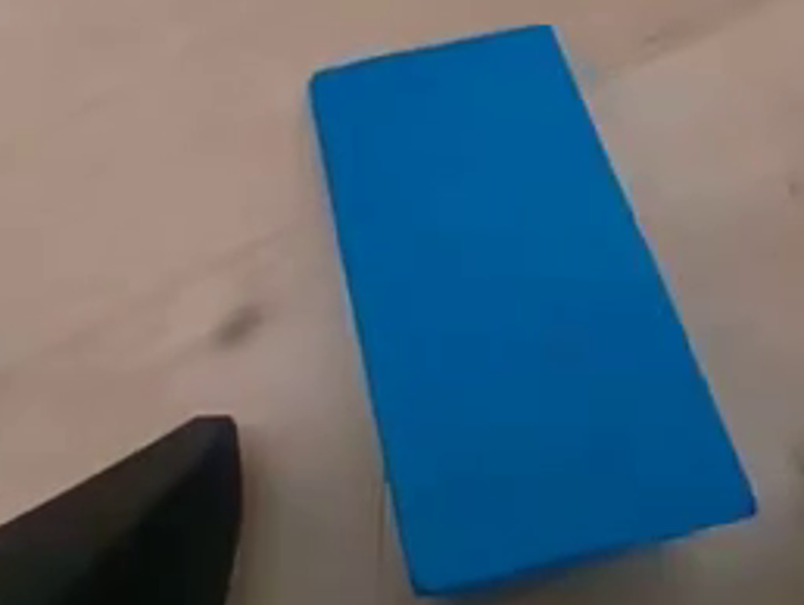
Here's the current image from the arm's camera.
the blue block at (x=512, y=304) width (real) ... 0.029m
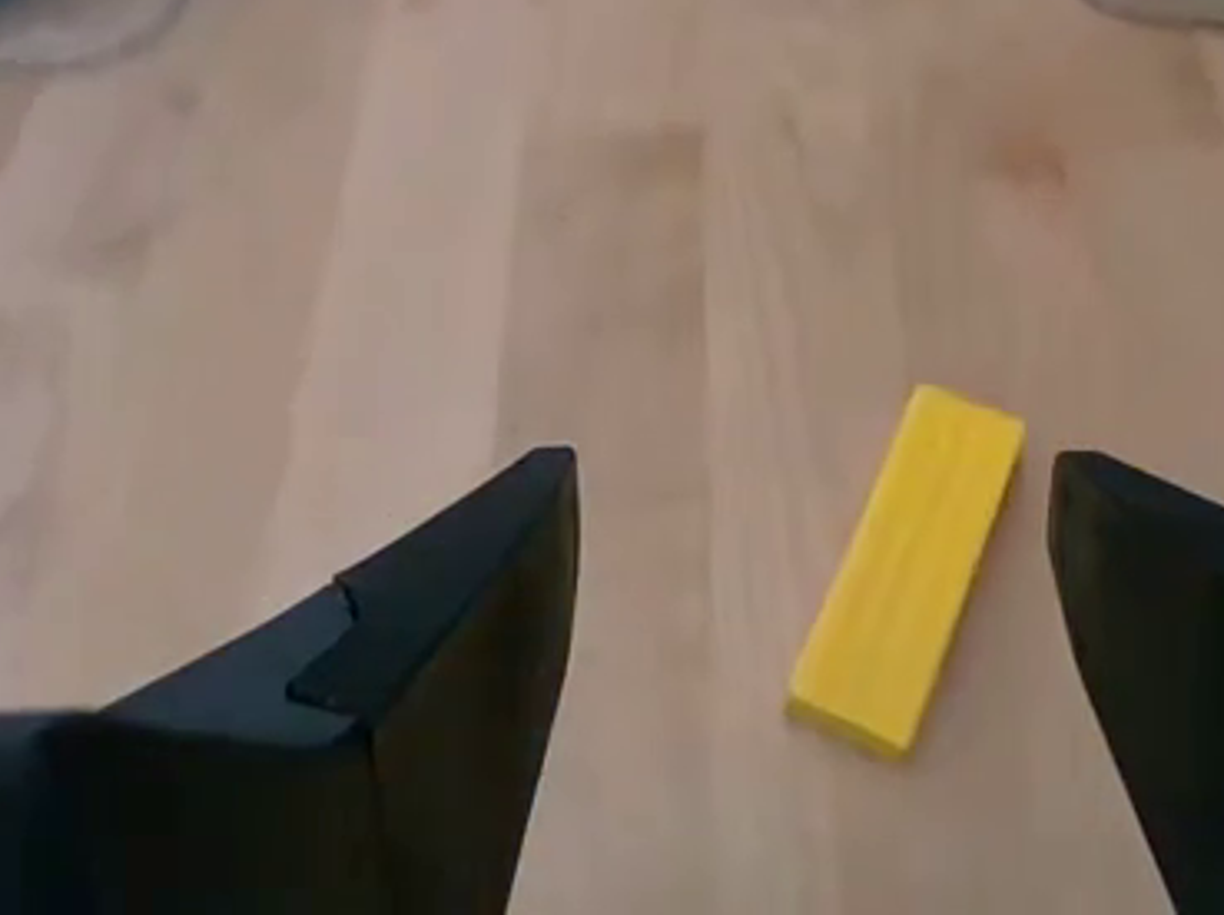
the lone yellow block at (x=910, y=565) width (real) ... 0.025m
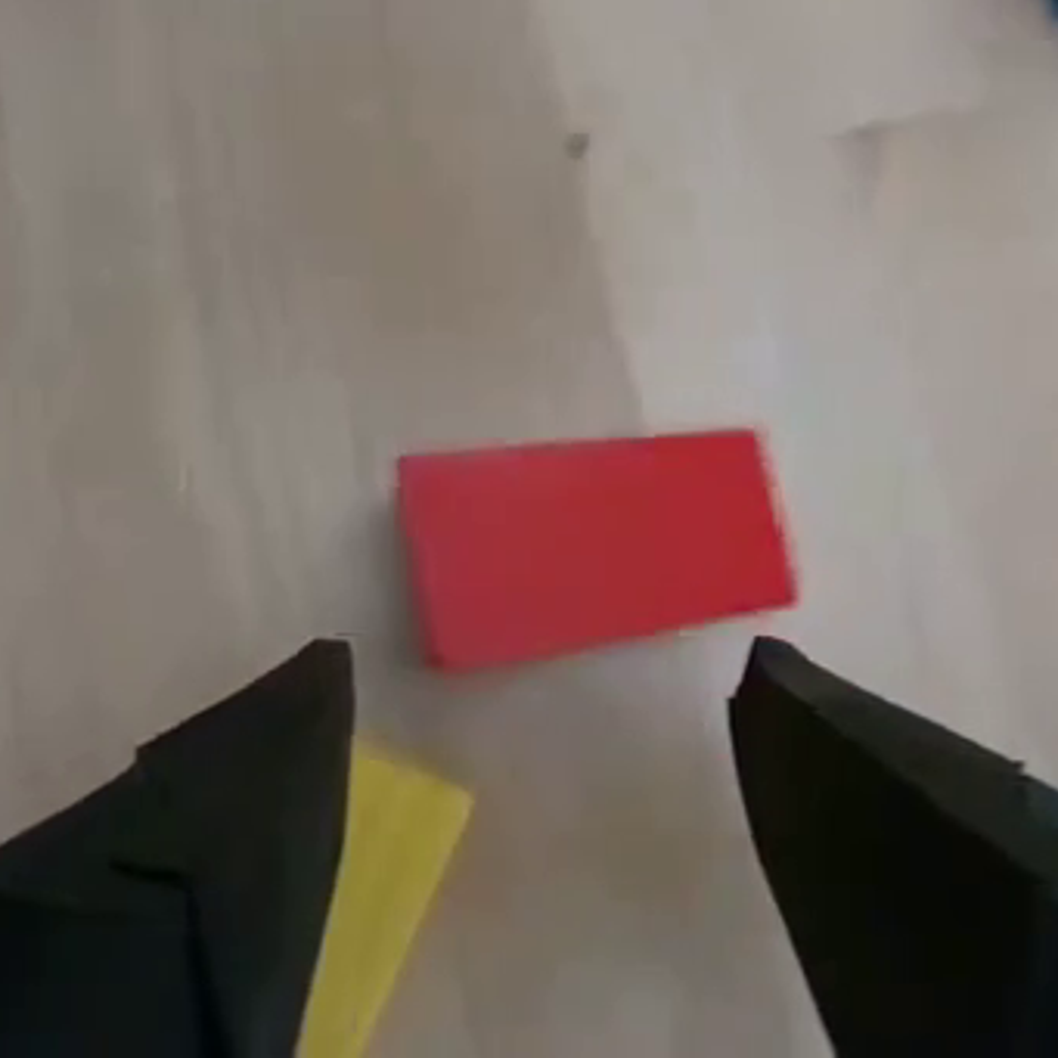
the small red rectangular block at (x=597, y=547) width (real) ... 0.030m
